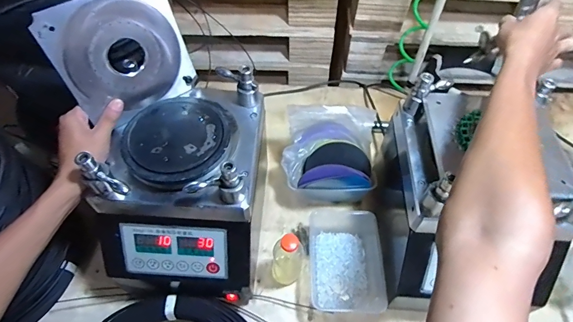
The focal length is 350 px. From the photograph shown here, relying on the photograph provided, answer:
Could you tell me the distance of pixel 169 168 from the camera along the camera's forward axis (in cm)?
46.0

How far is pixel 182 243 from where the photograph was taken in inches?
20.22

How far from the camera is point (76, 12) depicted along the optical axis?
445 mm

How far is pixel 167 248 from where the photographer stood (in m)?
0.52

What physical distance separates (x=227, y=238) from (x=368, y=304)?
0.28 metres

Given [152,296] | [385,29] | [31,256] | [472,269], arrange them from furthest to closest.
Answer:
[385,29]
[152,296]
[31,256]
[472,269]

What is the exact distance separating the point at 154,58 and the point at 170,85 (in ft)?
0.16

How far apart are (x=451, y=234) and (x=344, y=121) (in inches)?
17.46

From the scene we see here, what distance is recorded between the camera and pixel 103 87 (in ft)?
1.64

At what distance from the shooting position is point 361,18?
884 millimetres

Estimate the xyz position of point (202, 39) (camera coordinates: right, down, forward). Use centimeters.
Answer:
(-23.4, -33.8, 98.6)

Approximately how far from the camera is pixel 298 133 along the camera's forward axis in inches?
27.76

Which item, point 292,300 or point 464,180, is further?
point 292,300

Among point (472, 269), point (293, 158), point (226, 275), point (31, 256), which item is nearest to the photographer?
point (472, 269)

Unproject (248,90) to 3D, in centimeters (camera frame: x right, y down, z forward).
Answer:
(-5.9, -10.8, 54.1)

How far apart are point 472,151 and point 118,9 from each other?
1.529 ft

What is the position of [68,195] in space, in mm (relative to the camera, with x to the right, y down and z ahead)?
(-275, 44, 447)

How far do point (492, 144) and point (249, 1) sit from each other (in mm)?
795

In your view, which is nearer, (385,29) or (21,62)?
(21,62)

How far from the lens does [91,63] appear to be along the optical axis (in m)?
0.48

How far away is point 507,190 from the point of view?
288mm

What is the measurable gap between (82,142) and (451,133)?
50.8 cm

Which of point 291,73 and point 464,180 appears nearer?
point 464,180
